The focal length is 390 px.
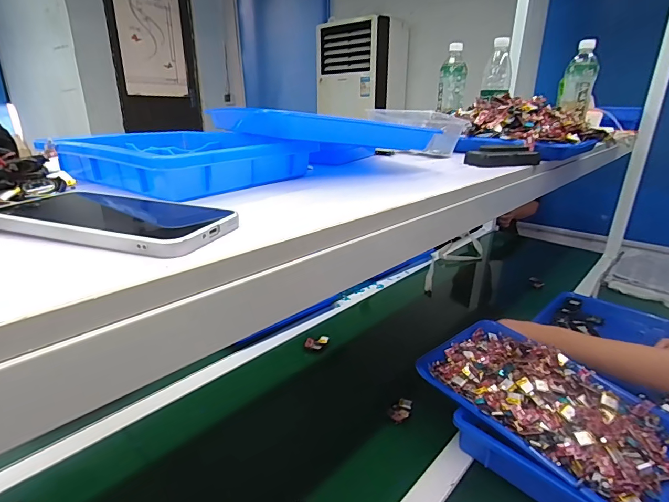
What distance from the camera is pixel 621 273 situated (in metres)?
1.163

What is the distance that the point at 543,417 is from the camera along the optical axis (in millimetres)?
551

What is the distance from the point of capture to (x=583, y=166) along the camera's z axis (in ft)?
2.646

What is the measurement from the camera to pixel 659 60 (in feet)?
3.896

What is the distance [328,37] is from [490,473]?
2.339 metres

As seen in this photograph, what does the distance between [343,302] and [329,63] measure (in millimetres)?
1789

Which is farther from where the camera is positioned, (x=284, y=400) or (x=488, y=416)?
(x=284, y=400)

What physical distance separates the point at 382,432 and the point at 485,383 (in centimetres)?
18.4

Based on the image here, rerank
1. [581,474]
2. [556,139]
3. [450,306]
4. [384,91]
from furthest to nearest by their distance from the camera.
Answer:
1. [384,91]
2. [450,306]
3. [556,139]
4. [581,474]

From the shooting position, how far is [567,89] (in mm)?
923

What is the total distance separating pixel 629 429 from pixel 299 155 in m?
0.559

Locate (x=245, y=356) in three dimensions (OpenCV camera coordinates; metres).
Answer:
(-0.187, 0.220, 0.807)

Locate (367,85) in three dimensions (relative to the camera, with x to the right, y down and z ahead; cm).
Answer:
(17.8, -92.1, 218.1)

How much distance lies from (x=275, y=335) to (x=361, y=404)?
27.4cm

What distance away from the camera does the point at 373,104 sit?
7.212ft

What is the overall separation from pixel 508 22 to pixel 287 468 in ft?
5.336

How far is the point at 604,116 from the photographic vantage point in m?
1.150

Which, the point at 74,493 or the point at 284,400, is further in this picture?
the point at 284,400

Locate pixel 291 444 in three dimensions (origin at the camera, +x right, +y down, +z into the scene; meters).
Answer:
(-0.073, 0.326, 0.657)

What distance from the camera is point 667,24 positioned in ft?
3.787

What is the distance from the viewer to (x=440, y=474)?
0.564 m

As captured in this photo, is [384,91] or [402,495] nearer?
[402,495]

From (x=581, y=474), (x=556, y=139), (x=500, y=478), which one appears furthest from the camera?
(x=556, y=139)
